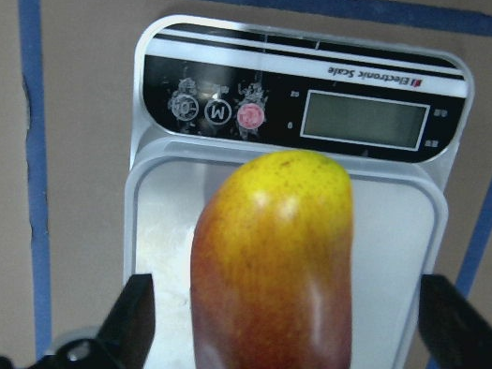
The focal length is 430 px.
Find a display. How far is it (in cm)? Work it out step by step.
Pixel: (335, 116)
Edge pixels: (304, 112), (422, 128)
Apparent span = sqrt((422 - 304)^2 + (128 - 112)^2) = 119 px
Physical span: about 5.3 cm
Distance = focal length * physical span / apparent span = 430 * 5.3 / 119 = 19.2 cm
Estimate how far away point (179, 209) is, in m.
0.19
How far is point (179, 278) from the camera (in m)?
0.20
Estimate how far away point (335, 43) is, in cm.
18.1
